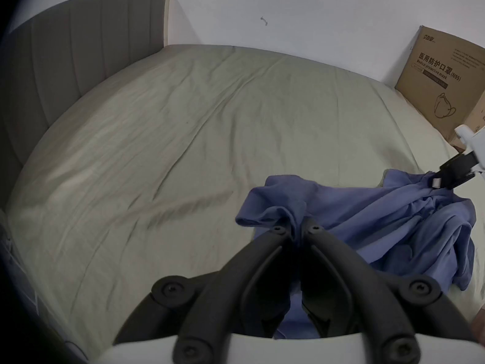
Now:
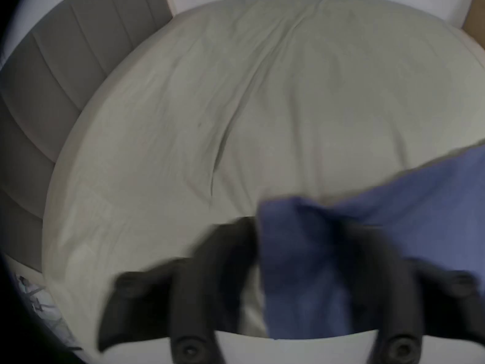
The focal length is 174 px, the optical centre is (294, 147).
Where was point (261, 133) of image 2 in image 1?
[216, 131]
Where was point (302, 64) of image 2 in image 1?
[243, 106]
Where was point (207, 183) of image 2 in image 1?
[188, 145]
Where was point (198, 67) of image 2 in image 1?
[187, 96]
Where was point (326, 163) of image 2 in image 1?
[241, 144]
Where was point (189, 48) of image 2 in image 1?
[180, 82]
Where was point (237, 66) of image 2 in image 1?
[209, 101]
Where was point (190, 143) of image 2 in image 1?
[181, 130]
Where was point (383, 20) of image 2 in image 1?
[309, 82]
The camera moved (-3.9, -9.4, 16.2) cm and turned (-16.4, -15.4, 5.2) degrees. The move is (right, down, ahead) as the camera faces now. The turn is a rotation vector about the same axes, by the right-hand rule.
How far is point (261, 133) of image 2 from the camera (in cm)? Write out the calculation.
Same point in image 1: (216, 131)
Lens distortion: too large to triangulate
Estimated depth ≈ 14.0 cm
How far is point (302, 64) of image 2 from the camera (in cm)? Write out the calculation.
Same point in image 1: (243, 106)
Lens distortion: too large to triangulate
Estimated depth ≈ 18.9 cm
